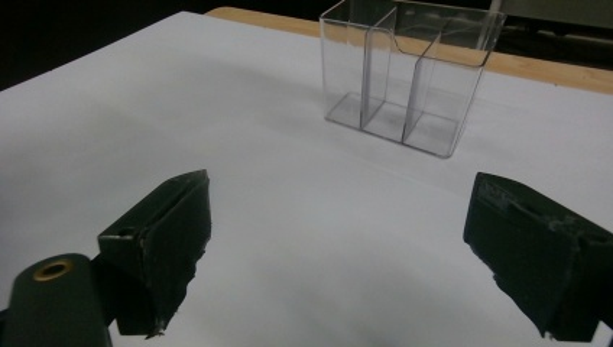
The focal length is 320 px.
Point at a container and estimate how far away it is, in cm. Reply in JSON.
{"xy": [427, 68], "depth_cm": 22.7}
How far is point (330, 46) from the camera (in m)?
0.262
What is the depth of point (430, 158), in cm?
27.3
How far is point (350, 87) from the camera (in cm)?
27.7
